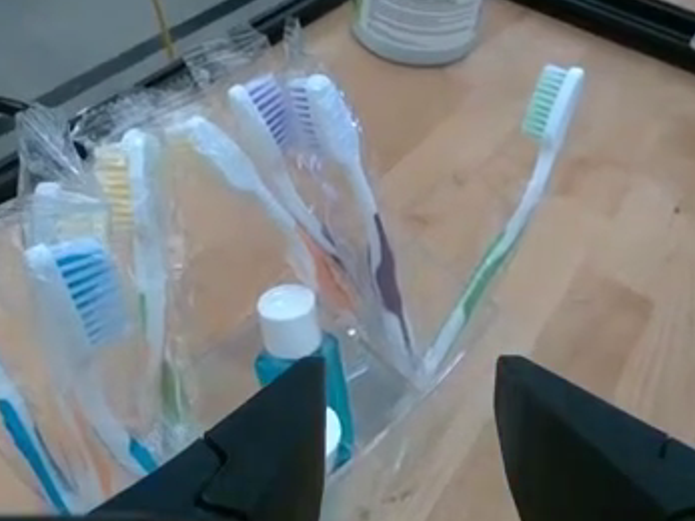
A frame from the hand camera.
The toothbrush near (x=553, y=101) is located 0.166 m from the end effector's fingertips.
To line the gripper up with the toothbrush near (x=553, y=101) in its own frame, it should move 0.066 m to the right and 0.031 m up.
